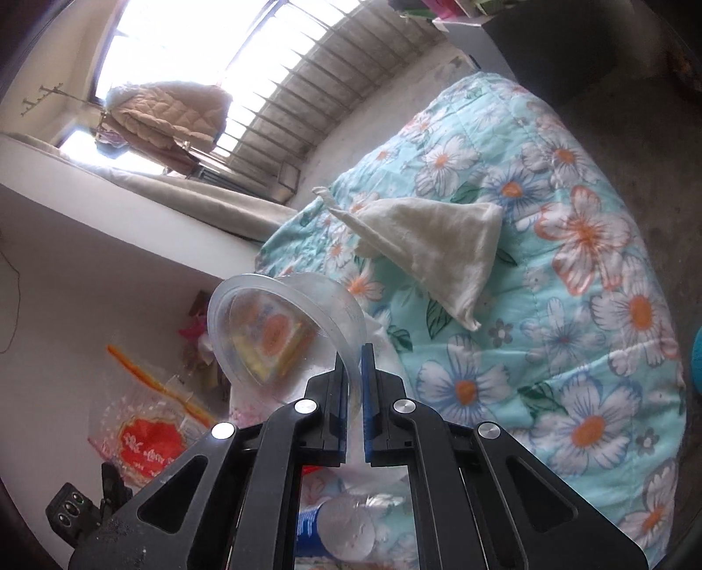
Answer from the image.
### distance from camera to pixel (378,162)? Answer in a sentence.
Pixel (378,162) sits 12.3 inches from the camera.

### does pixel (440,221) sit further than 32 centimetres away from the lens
No.

